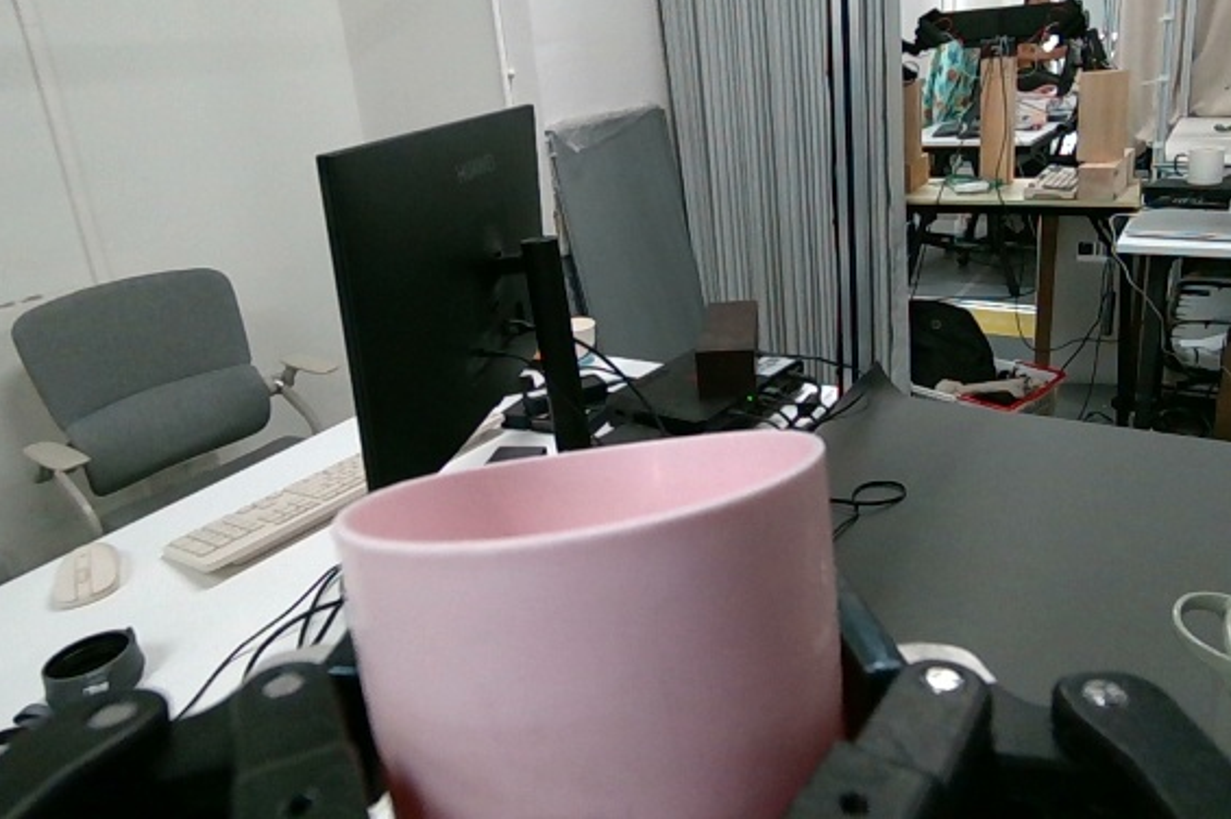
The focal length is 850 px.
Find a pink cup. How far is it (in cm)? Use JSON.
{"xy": [595, 632], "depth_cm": 9.3}
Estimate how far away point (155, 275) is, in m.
1.955
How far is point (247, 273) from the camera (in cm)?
228.1
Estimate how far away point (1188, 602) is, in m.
0.565
